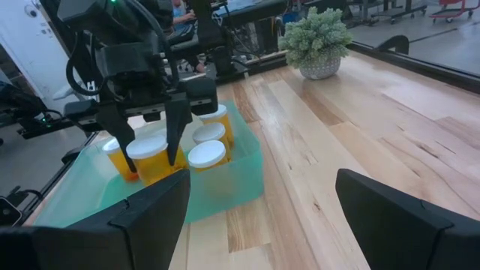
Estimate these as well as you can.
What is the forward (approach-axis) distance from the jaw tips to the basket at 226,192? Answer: ~14 cm
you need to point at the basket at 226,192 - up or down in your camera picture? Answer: down
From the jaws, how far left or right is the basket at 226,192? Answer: left 3 cm
